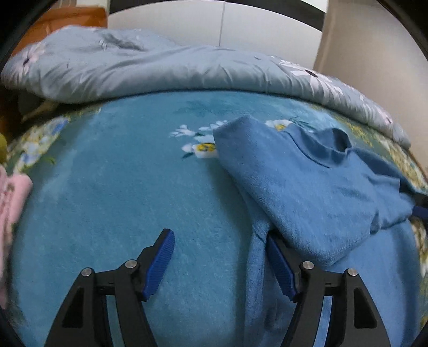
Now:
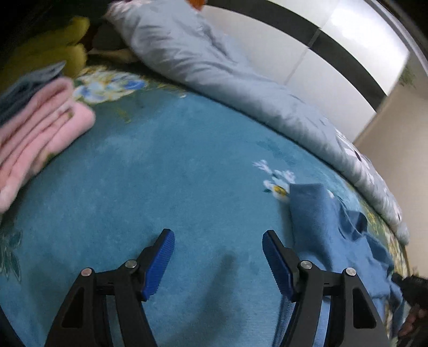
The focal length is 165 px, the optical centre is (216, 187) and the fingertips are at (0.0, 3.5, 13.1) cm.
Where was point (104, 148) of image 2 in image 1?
[42, 196]
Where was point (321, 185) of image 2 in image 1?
[244, 118]
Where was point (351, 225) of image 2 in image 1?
[324, 148]
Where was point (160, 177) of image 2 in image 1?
[77, 200]
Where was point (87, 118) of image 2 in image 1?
[24, 183]
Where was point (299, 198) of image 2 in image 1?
[223, 146]
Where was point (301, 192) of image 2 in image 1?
[223, 137]
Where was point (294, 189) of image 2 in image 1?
[216, 137]
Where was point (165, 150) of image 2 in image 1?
[80, 171]
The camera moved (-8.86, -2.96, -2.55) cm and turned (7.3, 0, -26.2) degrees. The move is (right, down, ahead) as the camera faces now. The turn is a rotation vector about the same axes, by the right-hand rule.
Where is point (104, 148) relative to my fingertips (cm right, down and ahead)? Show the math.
Match in image 1: (42, 196)
Lens distortion: too large to triangulate
Depth ≈ 15.1 cm
Right of the camera ≈ -12.7 cm
Down from the camera ≈ -4.5 cm
Offset = (right, down, depth) − fingertips = (-12.7, -4.5, 15.1) − (0.0, 3.5, 13.1) = (-12.7, -8.0, 2.0) cm
Between the fingers? no
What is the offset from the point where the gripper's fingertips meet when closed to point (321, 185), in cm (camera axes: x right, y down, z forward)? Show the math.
Match in image 1: (244, 118)
Lens distortion: too large to triangulate
Depth ≈ 18.2 cm
Right of the camera ≈ 13.6 cm
Down from the camera ≈ -0.2 cm
Offset = (right, down, depth) − fingertips = (13.6, -0.2, 18.2) − (0.0, 3.5, 13.1) = (13.6, -3.7, 5.1) cm
Between the fingers? no
